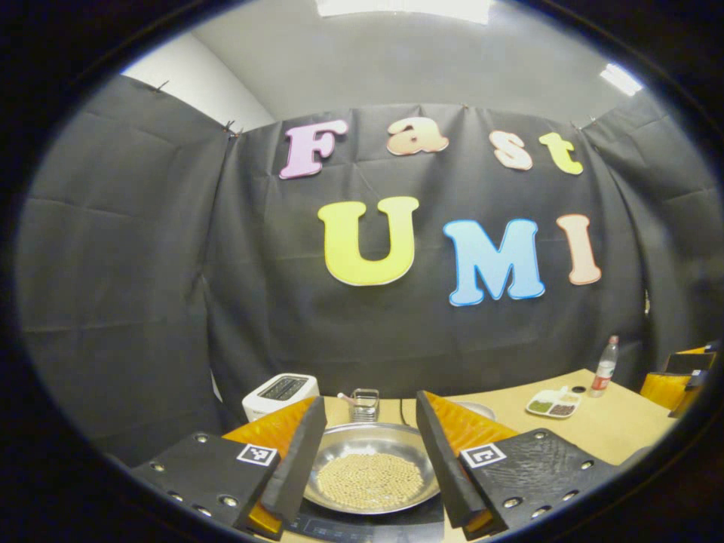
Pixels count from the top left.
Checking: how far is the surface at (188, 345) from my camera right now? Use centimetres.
approximately 69.7 cm
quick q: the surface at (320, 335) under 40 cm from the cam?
no
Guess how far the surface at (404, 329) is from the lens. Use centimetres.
approximately 79.7 cm
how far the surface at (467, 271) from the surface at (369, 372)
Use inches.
approximately 21.2 in
